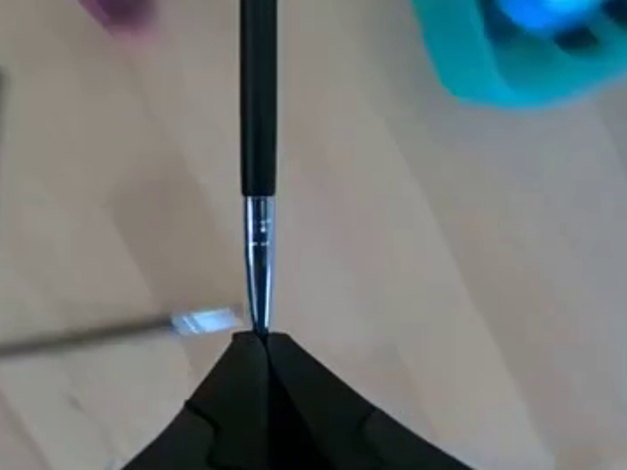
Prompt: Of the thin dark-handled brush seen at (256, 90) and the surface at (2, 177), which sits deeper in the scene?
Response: The surface at (2, 177).

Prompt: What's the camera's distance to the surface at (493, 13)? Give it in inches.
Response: 9.3 in.

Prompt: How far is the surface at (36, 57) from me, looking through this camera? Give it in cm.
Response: 26.4 cm.

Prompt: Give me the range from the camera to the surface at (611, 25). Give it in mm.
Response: 250 mm.

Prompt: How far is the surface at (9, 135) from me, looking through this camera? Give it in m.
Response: 0.265 m.

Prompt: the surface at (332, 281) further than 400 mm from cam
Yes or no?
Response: No.

